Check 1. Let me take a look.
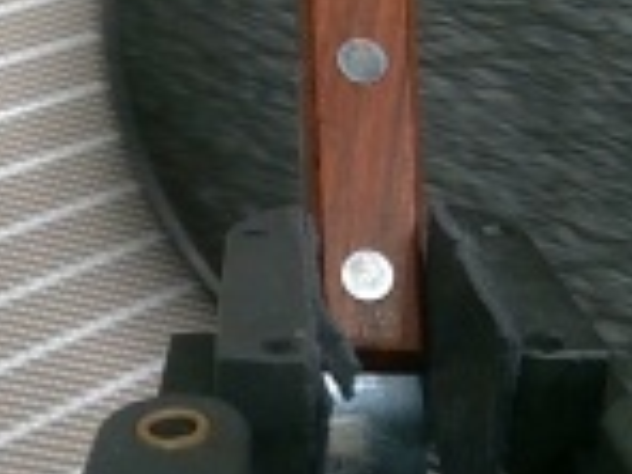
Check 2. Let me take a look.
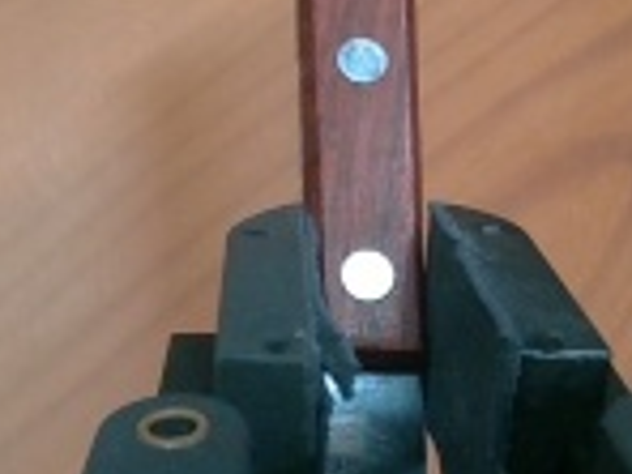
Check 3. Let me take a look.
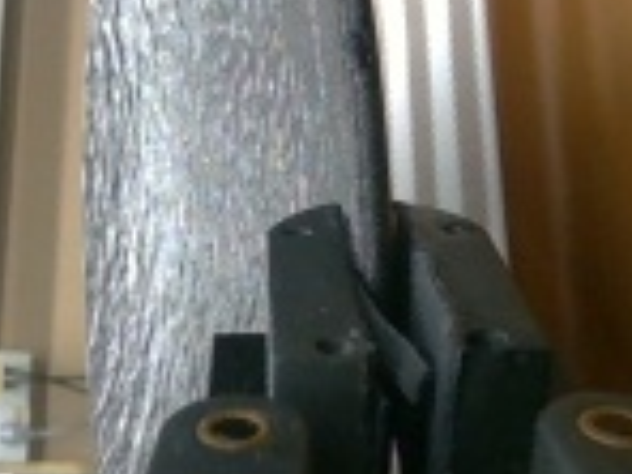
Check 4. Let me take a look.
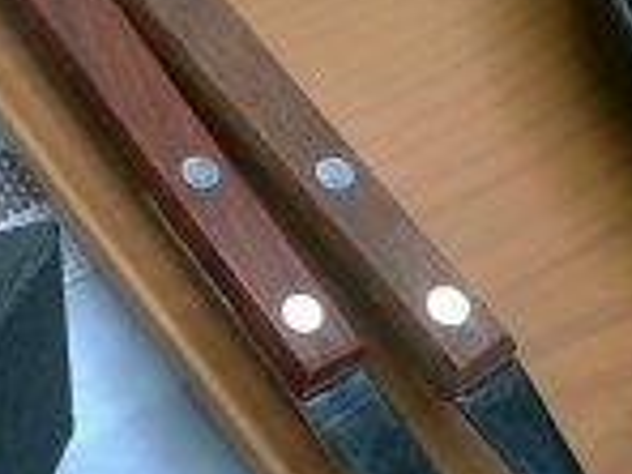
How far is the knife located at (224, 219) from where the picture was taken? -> 0.141 metres
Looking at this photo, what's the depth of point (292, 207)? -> 0.148 metres
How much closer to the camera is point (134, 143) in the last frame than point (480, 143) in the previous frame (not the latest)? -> 0.102 metres
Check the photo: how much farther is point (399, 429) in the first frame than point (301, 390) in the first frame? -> 0.022 metres
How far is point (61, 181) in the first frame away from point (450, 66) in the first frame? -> 0.100 metres
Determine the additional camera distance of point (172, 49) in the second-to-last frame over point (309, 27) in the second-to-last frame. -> 0.080 metres
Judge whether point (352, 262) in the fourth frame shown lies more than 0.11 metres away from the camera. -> yep
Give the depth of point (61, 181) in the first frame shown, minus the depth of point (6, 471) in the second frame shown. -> 0.069 metres
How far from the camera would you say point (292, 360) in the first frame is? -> 0.076 metres
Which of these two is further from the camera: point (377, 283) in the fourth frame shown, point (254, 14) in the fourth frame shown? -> point (254, 14) in the fourth frame shown
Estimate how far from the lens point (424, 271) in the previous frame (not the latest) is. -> 0.097 metres
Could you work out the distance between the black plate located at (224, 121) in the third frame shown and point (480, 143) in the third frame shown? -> 0.079 metres
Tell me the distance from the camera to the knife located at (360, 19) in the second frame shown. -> 0.108 metres
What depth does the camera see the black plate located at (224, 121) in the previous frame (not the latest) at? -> 0.198 metres
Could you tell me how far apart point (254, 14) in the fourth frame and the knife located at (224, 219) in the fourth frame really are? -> 0.051 metres
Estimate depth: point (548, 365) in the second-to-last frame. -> 0.082 metres
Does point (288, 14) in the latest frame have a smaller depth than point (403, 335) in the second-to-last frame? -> nope
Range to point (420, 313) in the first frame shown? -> 0.102 metres
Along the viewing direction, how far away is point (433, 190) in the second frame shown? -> 0.178 metres
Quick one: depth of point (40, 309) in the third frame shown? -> 1.438 metres
